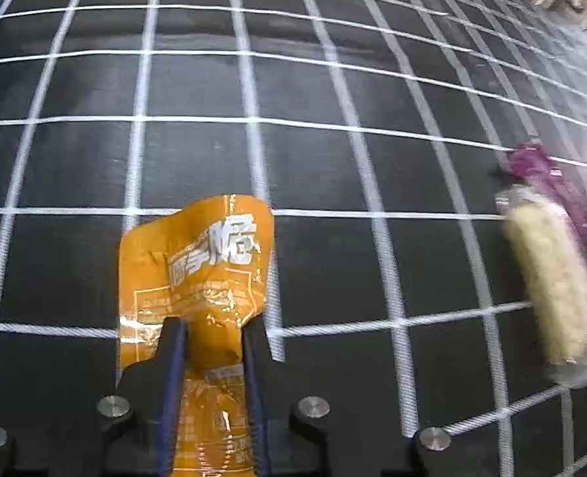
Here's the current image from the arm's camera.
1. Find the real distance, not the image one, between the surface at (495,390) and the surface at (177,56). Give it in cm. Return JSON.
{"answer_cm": 22.0}
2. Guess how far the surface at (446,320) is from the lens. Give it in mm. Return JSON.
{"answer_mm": 160}
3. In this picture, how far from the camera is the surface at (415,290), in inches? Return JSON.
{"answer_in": 6.4}
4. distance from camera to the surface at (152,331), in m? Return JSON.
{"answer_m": 0.121}
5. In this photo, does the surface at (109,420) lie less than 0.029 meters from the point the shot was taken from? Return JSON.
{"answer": false}
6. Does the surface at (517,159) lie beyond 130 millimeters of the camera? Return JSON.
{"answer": true}
